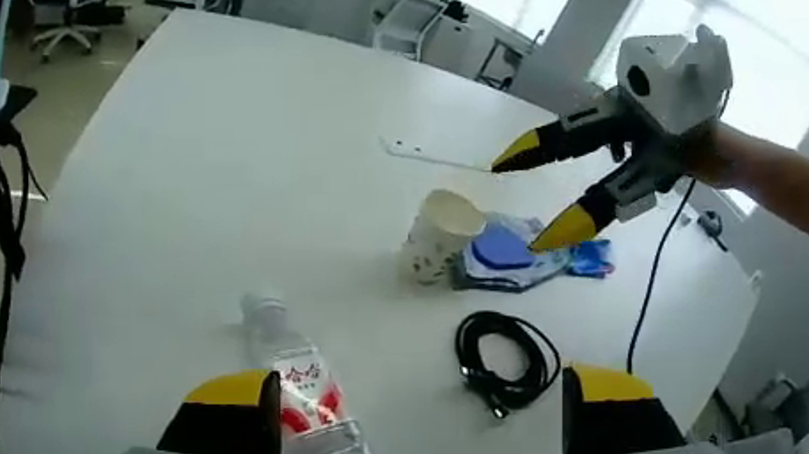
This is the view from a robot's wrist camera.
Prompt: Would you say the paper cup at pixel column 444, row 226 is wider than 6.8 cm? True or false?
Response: False.

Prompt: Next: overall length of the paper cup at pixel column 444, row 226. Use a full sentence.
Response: Physically, the paper cup at pixel column 444, row 226 is about 9.8 cm in length.

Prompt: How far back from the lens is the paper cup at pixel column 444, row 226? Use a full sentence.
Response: Seen from the camera, the paper cup at pixel column 444, row 226 lies at a depth of 36.0 cm.

